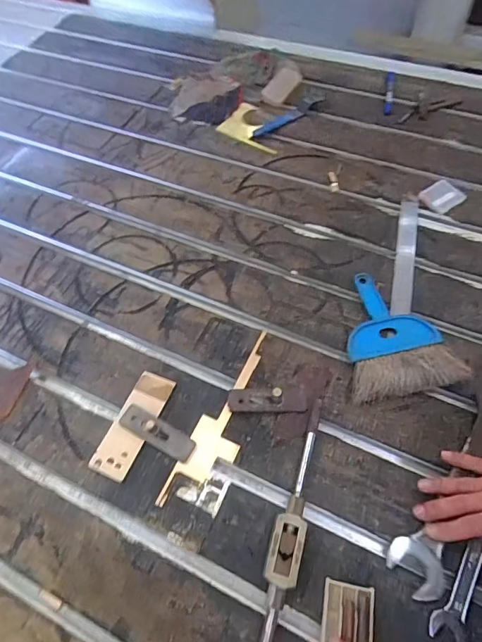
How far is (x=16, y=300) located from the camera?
2.079 ft

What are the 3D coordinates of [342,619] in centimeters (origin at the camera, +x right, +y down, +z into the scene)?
(9.8, 28.6, 40.2)

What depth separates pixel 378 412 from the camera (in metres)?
0.521

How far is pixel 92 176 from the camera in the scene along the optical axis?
0.773 m

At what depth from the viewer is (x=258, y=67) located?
884mm

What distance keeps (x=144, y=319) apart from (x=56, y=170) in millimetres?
386

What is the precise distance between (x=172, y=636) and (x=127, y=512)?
130 millimetres

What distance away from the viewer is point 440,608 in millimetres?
413

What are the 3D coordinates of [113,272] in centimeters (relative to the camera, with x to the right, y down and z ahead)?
(-20.2, -7.7, 66.6)

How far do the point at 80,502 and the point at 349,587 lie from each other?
1.017ft

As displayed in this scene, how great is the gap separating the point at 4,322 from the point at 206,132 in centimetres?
50.7

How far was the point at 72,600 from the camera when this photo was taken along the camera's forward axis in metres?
0.437

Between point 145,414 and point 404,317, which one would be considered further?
point 404,317

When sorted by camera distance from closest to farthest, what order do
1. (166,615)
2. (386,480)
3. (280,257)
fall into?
(166,615), (386,480), (280,257)

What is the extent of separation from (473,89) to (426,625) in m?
0.930

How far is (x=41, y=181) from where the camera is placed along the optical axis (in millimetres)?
782

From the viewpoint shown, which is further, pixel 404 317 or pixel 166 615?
pixel 404 317

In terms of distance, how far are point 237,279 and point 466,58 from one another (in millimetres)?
1817

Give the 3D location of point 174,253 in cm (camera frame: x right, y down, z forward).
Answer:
(-10.6, -10.8, 66.9)

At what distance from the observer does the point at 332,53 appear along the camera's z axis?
0.941m

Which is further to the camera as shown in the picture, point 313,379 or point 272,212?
point 272,212

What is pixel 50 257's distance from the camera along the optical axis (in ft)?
2.244

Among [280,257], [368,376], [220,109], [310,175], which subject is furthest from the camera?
[220,109]
